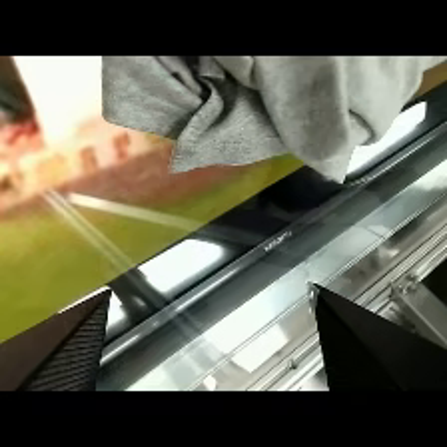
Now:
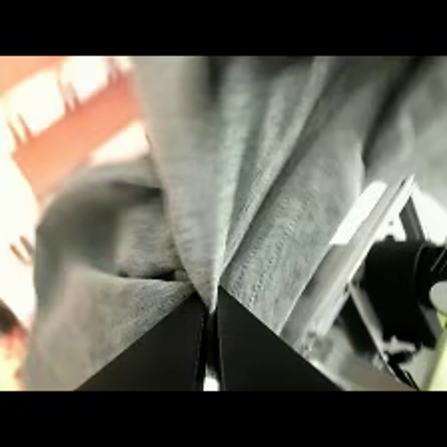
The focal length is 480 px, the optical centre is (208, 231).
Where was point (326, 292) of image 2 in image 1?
[434, 237]
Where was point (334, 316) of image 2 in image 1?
[433, 267]
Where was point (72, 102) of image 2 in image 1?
out of view
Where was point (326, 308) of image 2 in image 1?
[429, 256]
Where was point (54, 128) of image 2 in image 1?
out of view
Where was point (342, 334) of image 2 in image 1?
[427, 288]
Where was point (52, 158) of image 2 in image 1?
out of view
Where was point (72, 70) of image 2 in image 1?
out of view
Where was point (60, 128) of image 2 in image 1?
out of view
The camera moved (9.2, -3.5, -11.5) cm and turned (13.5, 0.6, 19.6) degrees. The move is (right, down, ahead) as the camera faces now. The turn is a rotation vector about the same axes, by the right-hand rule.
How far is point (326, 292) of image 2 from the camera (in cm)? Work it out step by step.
In image 1: (434, 237)
Lens distortion: small
Corrected for the turn = (434, 237) rotated by (-13.5, -0.6, -19.6) degrees = (439, 273)
Parallax in x = 439 - 326 = 113 px
Pixels from centre = 439 - 208 = 231 px
Depth = (focal length * move right - pixels from centre * move ahead) / parallax = (480 * 9.2 - 231 * (-11.5)) / 113 = (4416 - (-2656.5)) / 113 = 7072.5 / 113 = 62.6 cm
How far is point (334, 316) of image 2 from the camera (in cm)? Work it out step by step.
In image 1: (433, 267)
Lens distortion: small
Corrected for the turn = (433, 267) rotated by (-13.5, -0.6, -19.6) degrees = (451, 302)
Parallax in x = 451 - 334 = 117 px
Pixels from centre = 451 - 208 = 243 px
Depth = (focal length * move right - pixels from centre * move ahead) / parallax = (480 * 9.2 - 243 * (-11.5)) / 117 = (4416 - (-2794.5)) / 117 = 7210.5 / 117 = 61.6 cm
